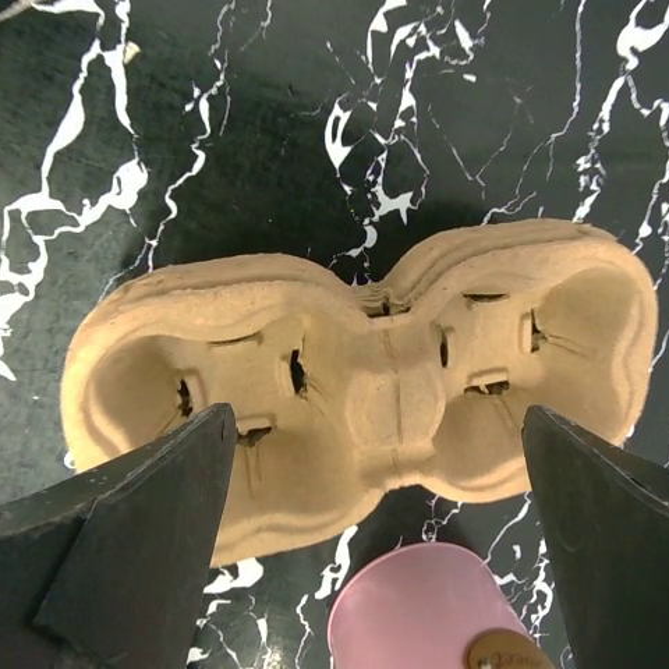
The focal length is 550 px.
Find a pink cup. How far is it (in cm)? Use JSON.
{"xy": [416, 606], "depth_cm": 27.1}
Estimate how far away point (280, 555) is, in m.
0.291
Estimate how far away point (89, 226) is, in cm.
22.0
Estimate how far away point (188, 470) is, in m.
0.112
